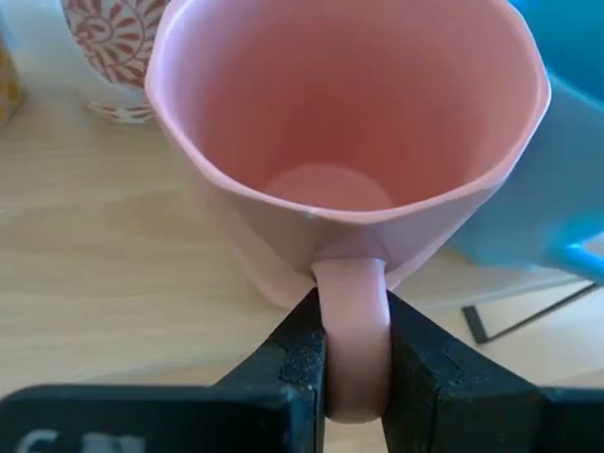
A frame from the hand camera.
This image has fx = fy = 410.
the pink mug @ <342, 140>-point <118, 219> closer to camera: The pink mug @ <342, 140>
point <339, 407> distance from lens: 8 cm
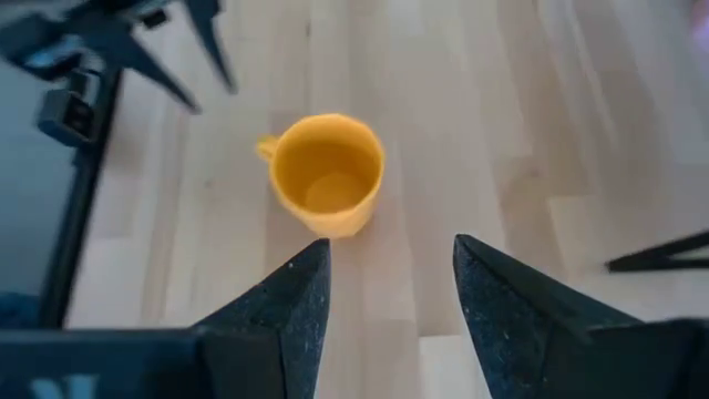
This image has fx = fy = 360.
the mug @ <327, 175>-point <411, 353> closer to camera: Point <411, 353>
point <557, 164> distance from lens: 37 cm
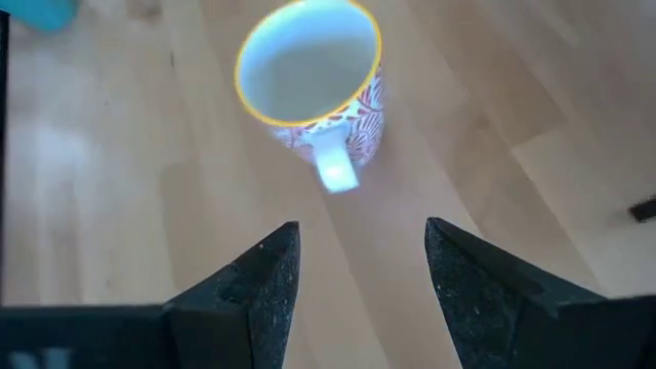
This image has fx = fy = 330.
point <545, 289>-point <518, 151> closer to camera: Point <545, 289>
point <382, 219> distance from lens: 25 cm
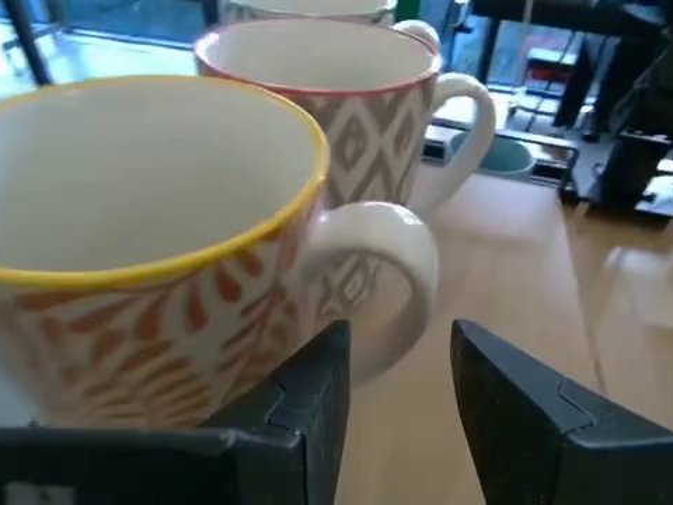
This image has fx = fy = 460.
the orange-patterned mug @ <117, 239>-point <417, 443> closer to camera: The orange-patterned mug @ <117, 239>
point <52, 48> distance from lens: 327 cm
